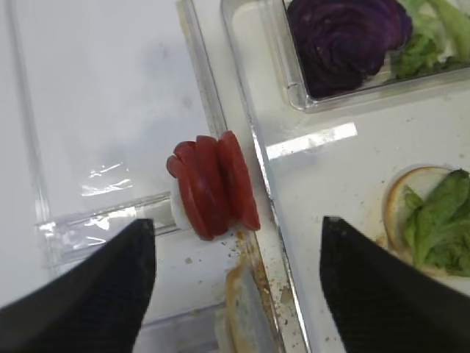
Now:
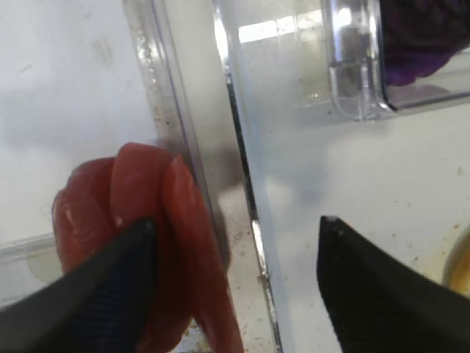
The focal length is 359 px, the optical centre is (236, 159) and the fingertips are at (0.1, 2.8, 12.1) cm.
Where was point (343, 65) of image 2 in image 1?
[292, 87]
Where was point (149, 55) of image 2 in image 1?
[207, 100]
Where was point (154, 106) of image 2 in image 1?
[210, 125]
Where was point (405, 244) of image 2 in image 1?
[353, 194]
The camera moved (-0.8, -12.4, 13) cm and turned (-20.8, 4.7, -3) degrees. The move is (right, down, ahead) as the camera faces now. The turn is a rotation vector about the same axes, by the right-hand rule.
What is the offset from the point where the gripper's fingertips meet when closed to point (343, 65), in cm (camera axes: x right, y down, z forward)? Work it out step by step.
In image 1: (292, 87)
Lens distortion: small
With the camera's turn undone = (292, 87) rotated by (20.8, -4.7, 3) degrees = (276, -62)
Shift in y = -62 - 65 = -127 px
Pixels from centre = -62 - 159 = -221 px
Depth = (focal length · move down - pixels from centre · move ahead) / shift = (359 · (-12.4) - (-221) · 13) / (-127) = (-4451.6 - (-2873)) / (-127) = -1578.6 / (-127) = 12.4 cm
Right of the camera = (x - centre x) · depth / focal length = (343 - 236) · 12.4 / 359 = 3.7 cm
Down from the camera = (y - centre y) · depth / focal length = (65 - 159) · 12.4 / 359 = -3.2 cm
Offset = (right, down, depth) - fingertips = (3.7, -3.2, 12.4) - (0.1, 2.8, 12.1) = (3.6, -6.0, 0.3) cm
If I closed now, would that point be between the fingertips? no
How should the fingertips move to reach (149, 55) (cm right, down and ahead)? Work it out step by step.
In image 1: (207, 100)
Lens distortion: small
With the camera's turn undone = (207, 100) rotated by (20.8, -4.7, 3) degrees = (178, -54)
Shift in y = -54 - 55 = -109 px
Pixels from centre = -54 - 159 = -213 px
Depth = (focal length · move down - pixels from centre · move ahead) / shift = (359 · (-12.4) - (-213) · 13) / (-109) = (-4451.6 - (-2769)) / (-109) = -1682.6 / (-109) = 15.4 cm
Right of the camera = (x - centre x) · depth / focal length = (149 - 236) · 15.4 / 359 = -3.7 cm
Down from the camera = (y - centre y) · depth / focal length = (55 - 159) · 15.4 / 359 = -4.5 cm
Offset = (right, down, depth) - fingertips = (-3.7, -4.5, 15.4) - (0.1, 2.8, 12.1) = (-3.8, -7.3, 3.3) cm
If I closed now, would that point be between the fingertips? no
